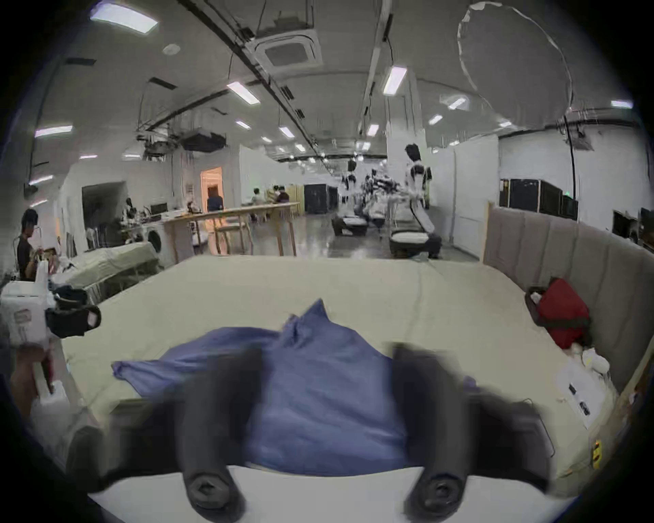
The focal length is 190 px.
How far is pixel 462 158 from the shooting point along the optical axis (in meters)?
2.32

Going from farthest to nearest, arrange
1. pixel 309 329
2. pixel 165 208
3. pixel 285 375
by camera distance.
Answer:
1. pixel 165 208
2. pixel 309 329
3. pixel 285 375

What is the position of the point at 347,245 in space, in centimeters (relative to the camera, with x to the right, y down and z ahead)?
(36.3, -28.5, 334.3)

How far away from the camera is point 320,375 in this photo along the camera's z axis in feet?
1.14

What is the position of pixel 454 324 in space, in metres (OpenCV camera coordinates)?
(0.378, 0.184, 0.473)

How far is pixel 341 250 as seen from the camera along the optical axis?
3041mm

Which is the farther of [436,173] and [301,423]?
[436,173]

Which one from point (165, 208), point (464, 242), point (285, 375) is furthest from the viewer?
point (165, 208)

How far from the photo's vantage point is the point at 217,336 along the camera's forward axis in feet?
1.36

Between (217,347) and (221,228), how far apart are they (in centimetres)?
305.1

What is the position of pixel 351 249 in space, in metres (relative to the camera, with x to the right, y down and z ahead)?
(0.392, -0.203, 3.097)

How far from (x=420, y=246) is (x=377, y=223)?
2540 mm

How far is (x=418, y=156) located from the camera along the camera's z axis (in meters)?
2.11

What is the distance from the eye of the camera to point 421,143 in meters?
2.87

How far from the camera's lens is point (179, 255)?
2.27m

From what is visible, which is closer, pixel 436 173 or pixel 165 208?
pixel 436 173

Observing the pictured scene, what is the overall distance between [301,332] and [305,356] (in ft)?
0.24

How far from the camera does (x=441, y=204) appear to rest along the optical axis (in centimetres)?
314.4

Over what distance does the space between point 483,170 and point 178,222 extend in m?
4.15

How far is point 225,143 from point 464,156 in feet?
24.52

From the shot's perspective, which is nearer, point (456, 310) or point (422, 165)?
point (456, 310)

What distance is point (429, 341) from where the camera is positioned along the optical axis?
425 mm

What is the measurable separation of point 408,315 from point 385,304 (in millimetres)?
92
